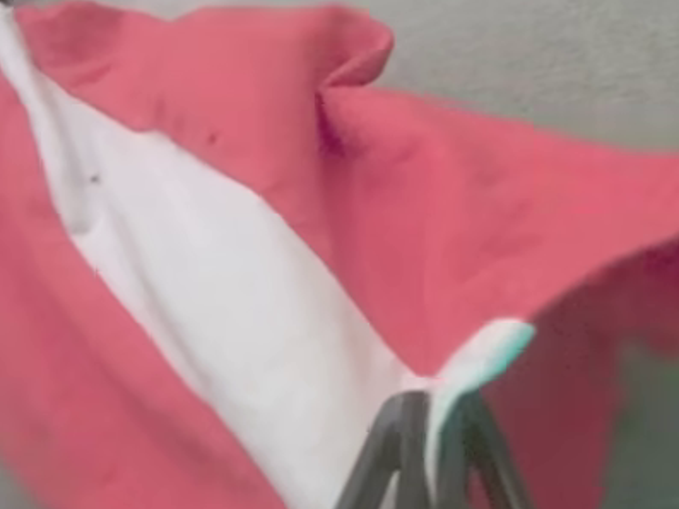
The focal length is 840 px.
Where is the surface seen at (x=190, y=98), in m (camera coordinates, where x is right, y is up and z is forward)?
(-0.033, 0.035, 0.200)

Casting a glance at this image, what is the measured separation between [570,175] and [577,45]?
127mm

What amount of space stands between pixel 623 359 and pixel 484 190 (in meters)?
0.049

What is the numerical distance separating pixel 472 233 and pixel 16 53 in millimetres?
188

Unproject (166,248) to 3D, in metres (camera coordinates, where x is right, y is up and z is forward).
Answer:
(-0.033, 0.001, 0.170)

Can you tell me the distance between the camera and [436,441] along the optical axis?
0.090 metres

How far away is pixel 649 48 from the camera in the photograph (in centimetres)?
23.4

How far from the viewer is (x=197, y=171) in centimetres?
18.1

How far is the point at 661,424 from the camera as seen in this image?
5.95 inches

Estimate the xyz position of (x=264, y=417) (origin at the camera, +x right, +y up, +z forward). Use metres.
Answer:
(-0.011, -0.025, 0.129)

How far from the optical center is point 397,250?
150 mm

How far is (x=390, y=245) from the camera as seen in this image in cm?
15.2

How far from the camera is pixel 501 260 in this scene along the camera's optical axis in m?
0.133

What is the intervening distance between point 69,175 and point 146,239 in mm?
47

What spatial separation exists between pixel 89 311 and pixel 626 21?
17.5 centimetres

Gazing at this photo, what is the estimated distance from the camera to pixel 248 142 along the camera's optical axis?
177 mm

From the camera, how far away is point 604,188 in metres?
0.135
